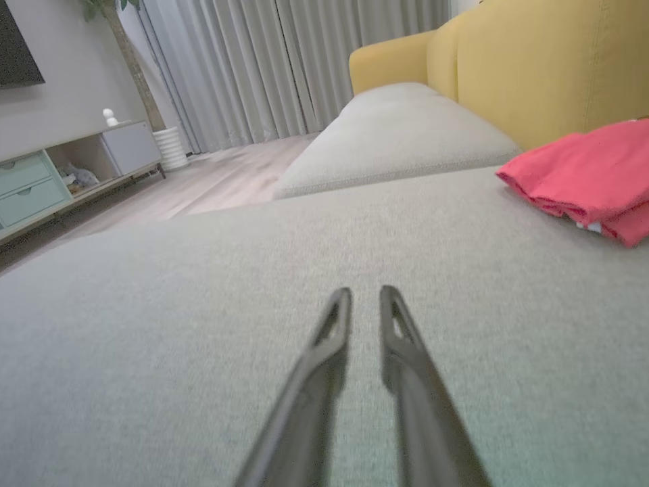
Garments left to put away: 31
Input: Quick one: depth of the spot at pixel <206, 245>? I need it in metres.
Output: Approx. 0.38 metres
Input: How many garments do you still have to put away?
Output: I still have 31 garments to put away.
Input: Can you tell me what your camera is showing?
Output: My gripper is over a grey sofa cushion with a pinkish-red folded cloth on the right, a yellow backrest behind it, and a low cabinet, a potted plant and grey curtains in the background.
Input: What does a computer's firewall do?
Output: Filters network traffic
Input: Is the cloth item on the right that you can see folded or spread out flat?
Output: The cloth item is folded.
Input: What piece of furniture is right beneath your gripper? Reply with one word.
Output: Sofa
